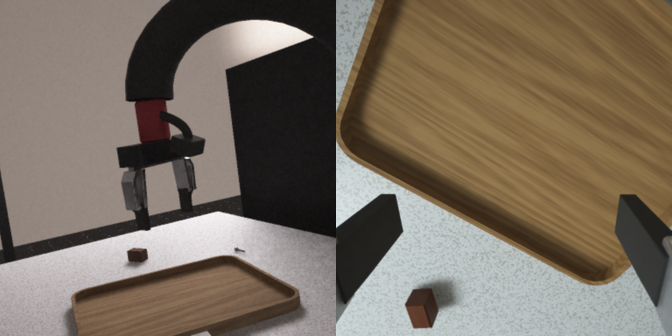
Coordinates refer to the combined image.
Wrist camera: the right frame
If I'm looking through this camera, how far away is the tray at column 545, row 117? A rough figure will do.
Approximately 23 centimetres.
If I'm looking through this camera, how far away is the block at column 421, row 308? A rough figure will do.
Approximately 30 centimetres.
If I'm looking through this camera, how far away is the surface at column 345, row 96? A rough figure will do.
Approximately 23 centimetres.
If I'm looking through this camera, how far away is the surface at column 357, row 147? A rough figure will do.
Approximately 26 centimetres.
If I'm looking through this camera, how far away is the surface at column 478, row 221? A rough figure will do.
Approximately 26 centimetres.
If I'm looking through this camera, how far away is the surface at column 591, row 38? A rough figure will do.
Approximately 20 centimetres.
